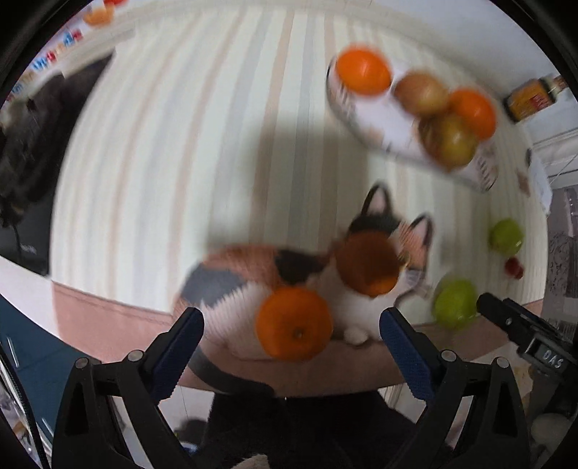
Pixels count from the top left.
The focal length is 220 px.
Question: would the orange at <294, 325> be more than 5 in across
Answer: No

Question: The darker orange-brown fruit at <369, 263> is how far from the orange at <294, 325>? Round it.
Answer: ~3 in

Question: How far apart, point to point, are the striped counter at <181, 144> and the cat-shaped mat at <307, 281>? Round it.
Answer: ~7 in

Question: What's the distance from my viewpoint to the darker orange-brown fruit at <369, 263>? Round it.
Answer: ~6 in

